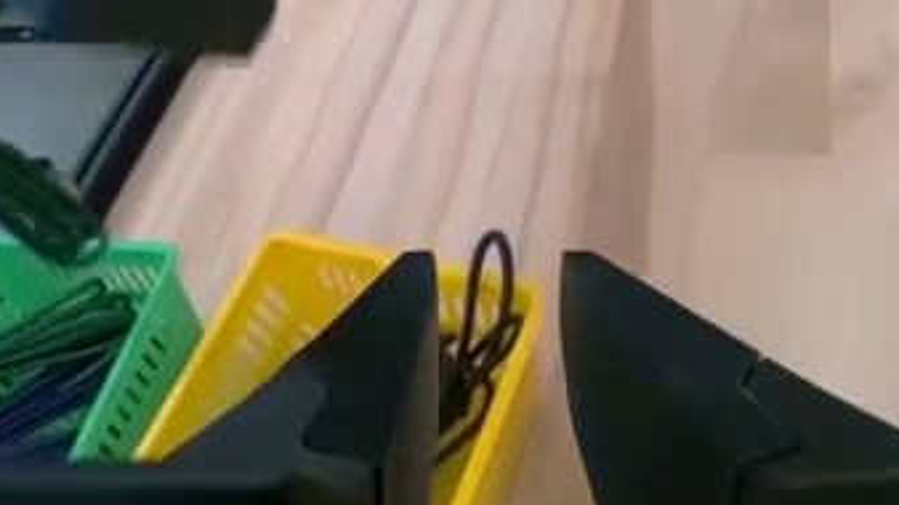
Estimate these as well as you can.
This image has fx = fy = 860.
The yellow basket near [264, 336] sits 22 centimeters from the gripper's fingertips.
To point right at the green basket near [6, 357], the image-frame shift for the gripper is down.
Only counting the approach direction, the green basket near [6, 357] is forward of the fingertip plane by 18 centimeters.
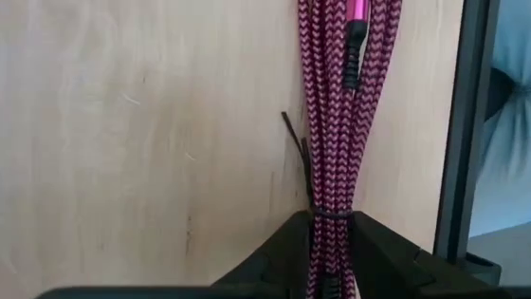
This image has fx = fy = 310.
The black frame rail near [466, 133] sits 8 centimeters from the gripper's fingertips.
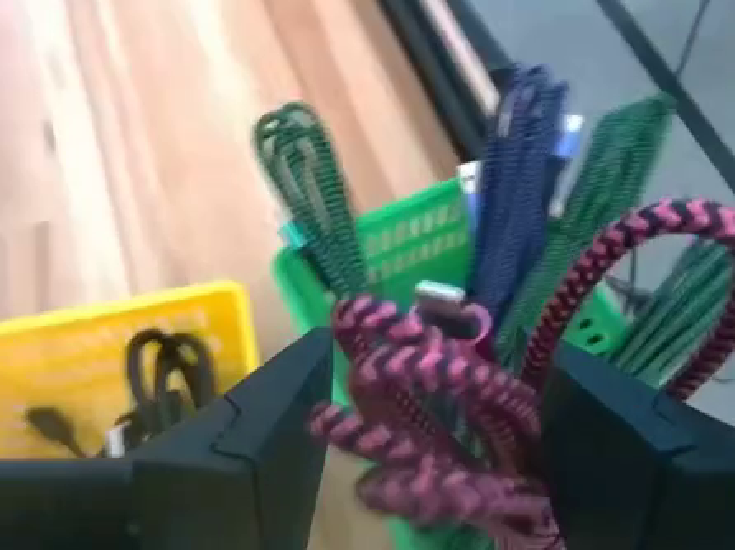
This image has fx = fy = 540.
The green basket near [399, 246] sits 13 centimeters from the gripper's fingertips.
